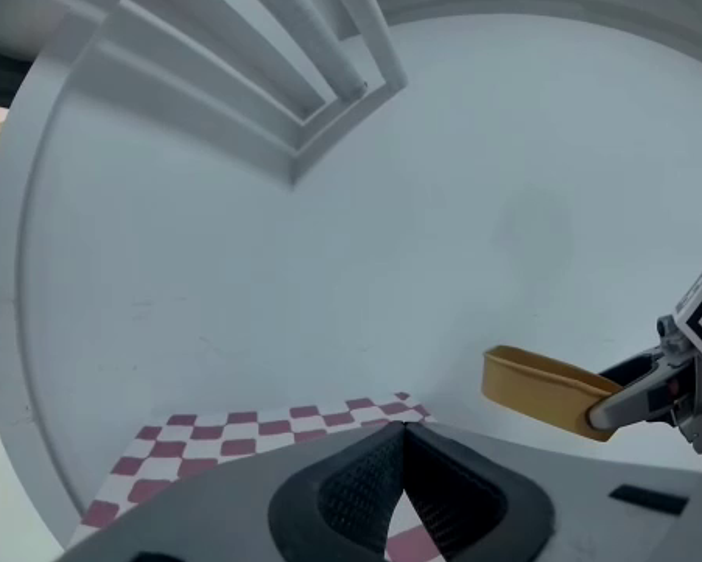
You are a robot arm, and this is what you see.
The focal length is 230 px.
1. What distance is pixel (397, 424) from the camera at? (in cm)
9.4
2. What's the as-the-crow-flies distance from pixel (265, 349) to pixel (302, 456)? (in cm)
99.5
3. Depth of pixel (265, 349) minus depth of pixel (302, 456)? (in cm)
90.5
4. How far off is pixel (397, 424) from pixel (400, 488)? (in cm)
3.3
